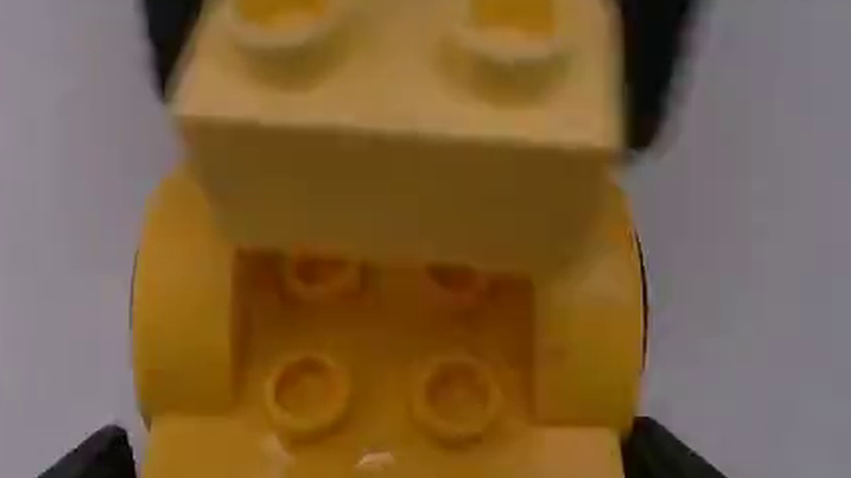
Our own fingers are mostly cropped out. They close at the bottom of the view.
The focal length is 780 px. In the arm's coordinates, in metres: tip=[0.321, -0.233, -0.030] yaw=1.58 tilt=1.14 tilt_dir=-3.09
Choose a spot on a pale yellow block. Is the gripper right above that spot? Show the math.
Pale yellow block: at (405, 149)
Where the gripper would land: (376, 467)
Error right in the image ≈ 0.007 m
Error up in the image ≈ 0.007 m
Image right, in the arm's axes = (cos(yaw), sin(yaw)) = (cos(1.58), sin(1.58)) = (-0.009, 1.000)
Image up, in the arm's axes = (-sin(yaw), cos(yaw)) = (-1.000, -0.009)
Move = error right * image right + error up * image up = 0.007 * (-0.009, 1.000) + 0.007 * (-1.000, -0.009) = (-0.007, 0.007) m
New position = tip + move = (0.321, -0.233) + (-0.007, 0.007) = (0.314, -0.226) m
Distance to move = sqrt((-0.007)^2 + 0.007^2) = 0.010 m
Lined up (within 0.02 m)? 0.010 < 0.02, so yes
